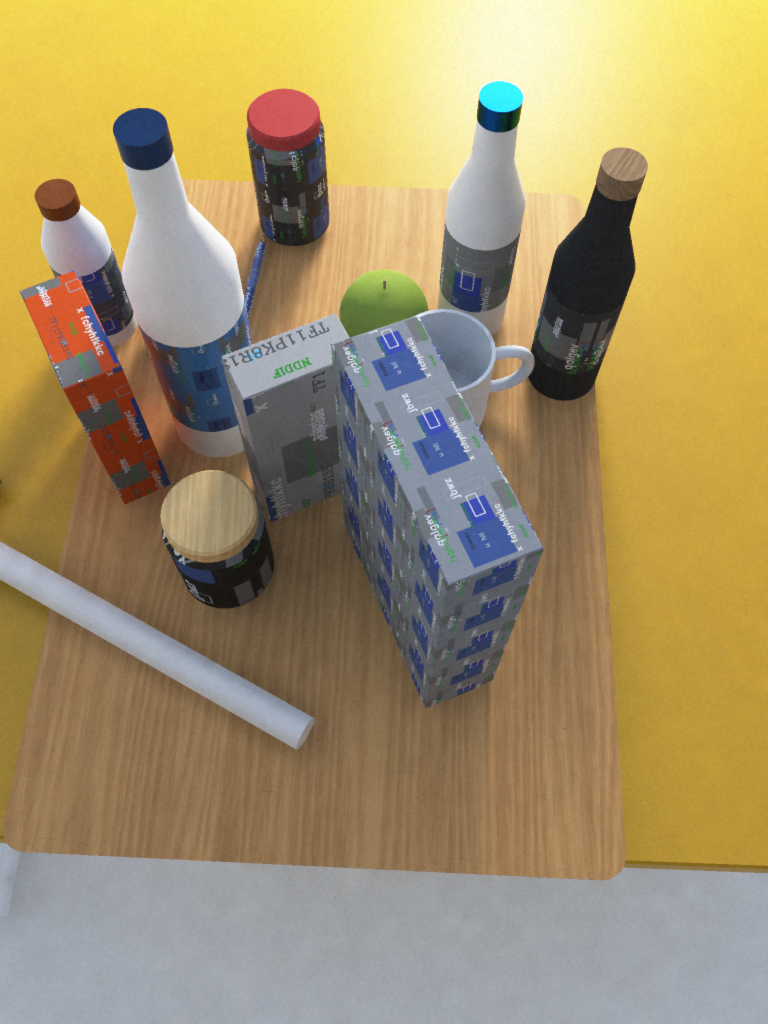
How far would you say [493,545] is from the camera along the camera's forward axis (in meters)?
0.474

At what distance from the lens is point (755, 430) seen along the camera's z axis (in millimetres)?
786

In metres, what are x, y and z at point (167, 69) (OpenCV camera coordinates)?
(-0.226, -0.463, 0.978)

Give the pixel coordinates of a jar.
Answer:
[288,166]

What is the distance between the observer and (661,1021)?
1414mm

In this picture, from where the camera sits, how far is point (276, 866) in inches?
59.39

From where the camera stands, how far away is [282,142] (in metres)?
0.759

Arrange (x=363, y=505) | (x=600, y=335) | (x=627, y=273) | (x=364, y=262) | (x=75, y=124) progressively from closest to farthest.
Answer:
(x=363, y=505), (x=627, y=273), (x=600, y=335), (x=364, y=262), (x=75, y=124)

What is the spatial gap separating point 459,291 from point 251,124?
0.217 m

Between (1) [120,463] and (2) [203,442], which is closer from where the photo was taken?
(1) [120,463]

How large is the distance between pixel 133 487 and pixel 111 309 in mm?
160

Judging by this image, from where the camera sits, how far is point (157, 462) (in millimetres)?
722

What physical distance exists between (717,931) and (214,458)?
1.194 metres

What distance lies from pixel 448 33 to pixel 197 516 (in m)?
0.667

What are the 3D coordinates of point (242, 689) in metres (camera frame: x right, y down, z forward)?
(-0.099, 0.125, 0.658)

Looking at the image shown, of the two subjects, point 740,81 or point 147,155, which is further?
point 740,81

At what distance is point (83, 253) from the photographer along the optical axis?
720 millimetres

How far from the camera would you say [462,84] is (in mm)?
971
